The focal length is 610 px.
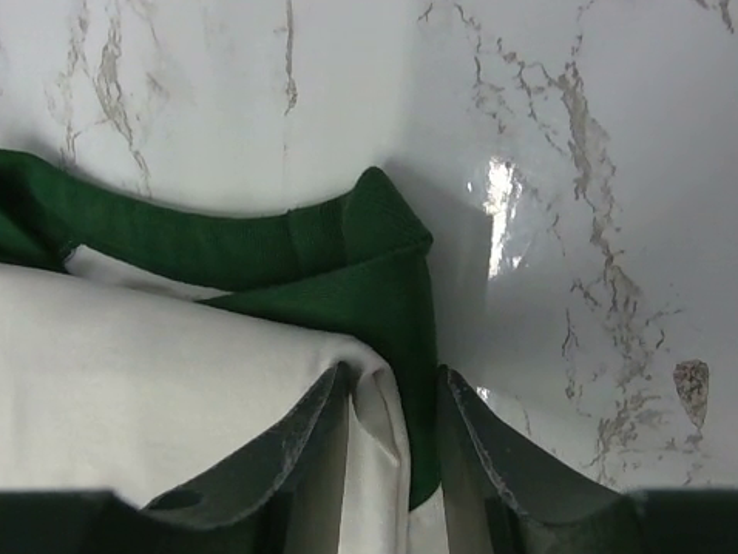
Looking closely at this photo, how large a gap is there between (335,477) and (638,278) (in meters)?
0.07

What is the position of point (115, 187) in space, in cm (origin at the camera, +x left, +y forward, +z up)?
(8.6, 21.0, 3.0)

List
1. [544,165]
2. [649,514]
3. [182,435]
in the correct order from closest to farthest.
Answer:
[649,514], [544,165], [182,435]

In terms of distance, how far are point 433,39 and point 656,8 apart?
47mm

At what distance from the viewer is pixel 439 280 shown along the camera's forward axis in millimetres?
152

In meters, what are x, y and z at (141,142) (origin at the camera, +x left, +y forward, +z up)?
(0.073, 0.197, 0.043)

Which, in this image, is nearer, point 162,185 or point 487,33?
point 487,33

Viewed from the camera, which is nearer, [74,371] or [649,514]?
[649,514]

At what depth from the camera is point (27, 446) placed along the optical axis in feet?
0.75

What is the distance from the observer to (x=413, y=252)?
14.1cm

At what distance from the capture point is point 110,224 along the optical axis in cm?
20.5

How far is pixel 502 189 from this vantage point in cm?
13.8

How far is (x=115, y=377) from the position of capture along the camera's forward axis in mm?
189

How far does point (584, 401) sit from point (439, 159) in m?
0.07

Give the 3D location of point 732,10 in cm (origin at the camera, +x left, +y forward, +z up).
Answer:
(-6.6, 10.7, 4.8)

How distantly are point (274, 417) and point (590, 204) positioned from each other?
0.10 meters

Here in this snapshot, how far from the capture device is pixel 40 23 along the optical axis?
209 mm

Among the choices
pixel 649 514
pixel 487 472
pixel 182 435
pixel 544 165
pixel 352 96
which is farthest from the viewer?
pixel 182 435

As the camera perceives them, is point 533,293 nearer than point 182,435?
Yes

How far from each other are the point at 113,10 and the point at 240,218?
0.248 ft

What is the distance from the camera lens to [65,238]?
8.77 inches

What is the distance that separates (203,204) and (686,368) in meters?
0.14

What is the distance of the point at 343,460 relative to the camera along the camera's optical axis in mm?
132
